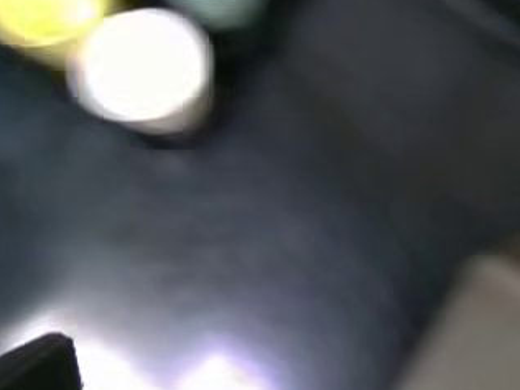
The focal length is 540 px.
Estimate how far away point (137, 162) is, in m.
0.428
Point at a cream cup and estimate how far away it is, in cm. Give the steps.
Location: (147, 69)
Edge pixels: (122, 126), (167, 10)
Size in the image = sqrt((167 - 122)^2 + (126 - 10)^2) = 124 px
Real size: about 8.2 cm
Distance from the camera = focal length * real size / size in the image = 540 * 8.2 / 124 = 35.7 cm
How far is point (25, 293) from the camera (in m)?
0.408
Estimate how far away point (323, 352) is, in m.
0.419
